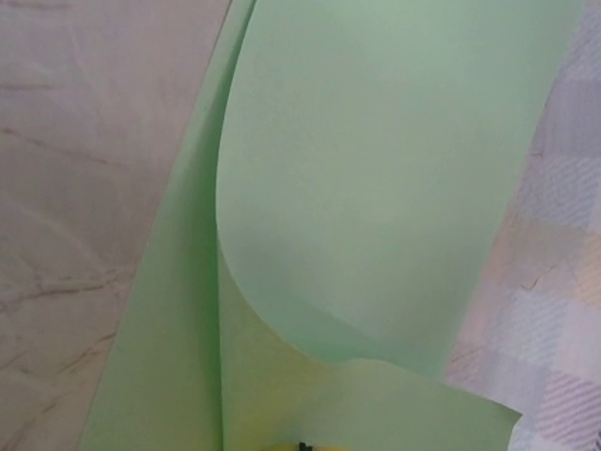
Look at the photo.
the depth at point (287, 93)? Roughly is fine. ~0.08 m.
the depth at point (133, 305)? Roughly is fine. ~0.06 m.
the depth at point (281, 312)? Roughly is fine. ~0.08 m.
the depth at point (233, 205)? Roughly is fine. ~0.07 m.
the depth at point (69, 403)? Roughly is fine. ~0.06 m.
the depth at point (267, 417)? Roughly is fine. ~0.09 m.
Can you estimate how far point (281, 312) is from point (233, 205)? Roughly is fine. ~0.02 m.
